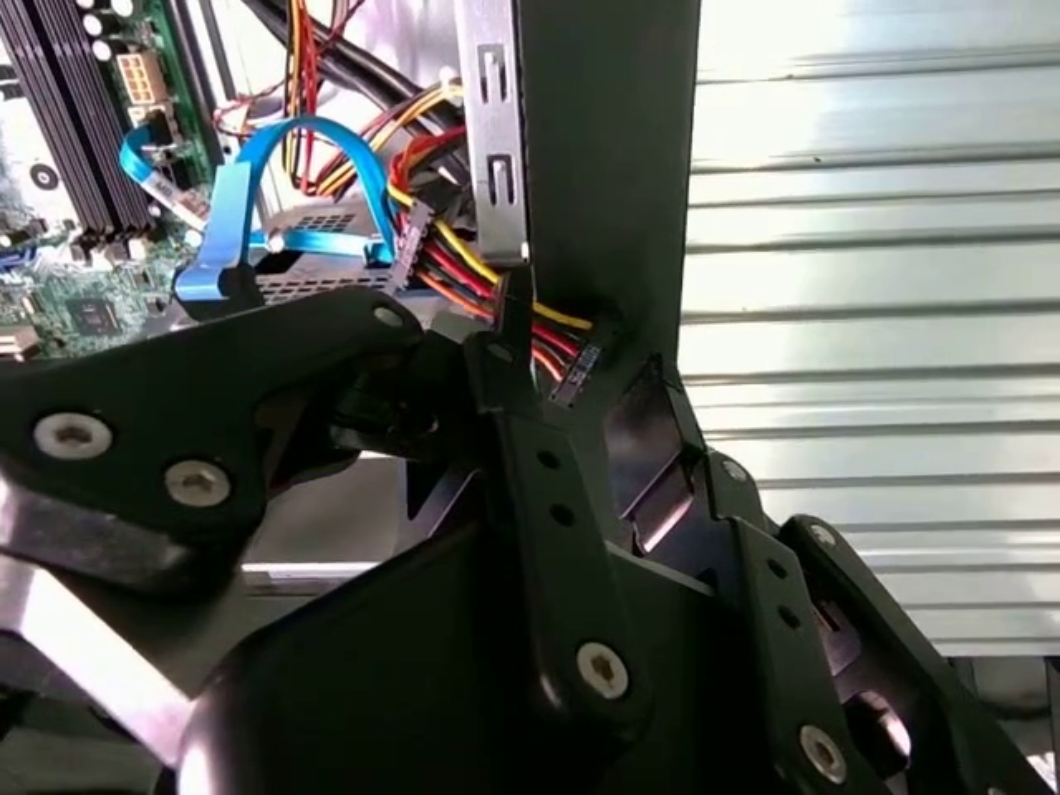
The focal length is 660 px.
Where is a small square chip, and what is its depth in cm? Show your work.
Pixel: (93, 315)
Edges: (72, 317), (116, 317)
Span in pixels = 116 - 72 = 44 px
Physical span ≈ 2.4 cm
Depth = focal length × physical span / span in pixels = 660 × 2.4 / 44 = 36.0 cm
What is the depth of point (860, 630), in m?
0.101
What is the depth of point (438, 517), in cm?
10.1
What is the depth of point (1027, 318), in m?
0.354
